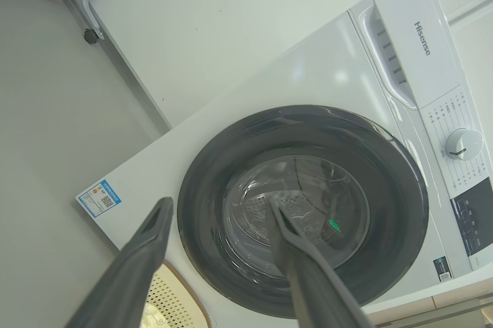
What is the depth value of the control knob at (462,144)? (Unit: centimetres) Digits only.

38.4

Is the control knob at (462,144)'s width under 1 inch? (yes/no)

No.

